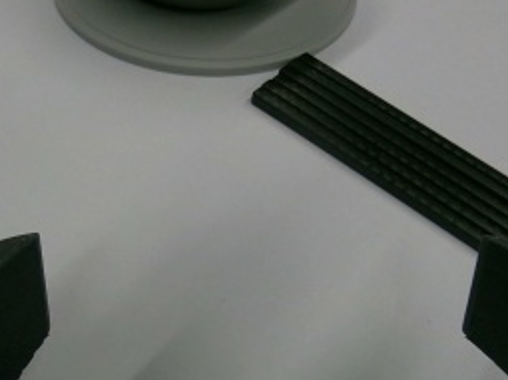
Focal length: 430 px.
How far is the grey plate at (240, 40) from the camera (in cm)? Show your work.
Actual size ≈ 12.6 cm
Opposite edges: (74, 27), (343, 27)
Apparent size = 343 - 74 = 269 px
Distance = focal length * actual size / apparent size = 430 * 12.6 / 269 = 20.1 cm
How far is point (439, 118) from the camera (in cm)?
18.2
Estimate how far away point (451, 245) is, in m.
0.15
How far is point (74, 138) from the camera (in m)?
0.17
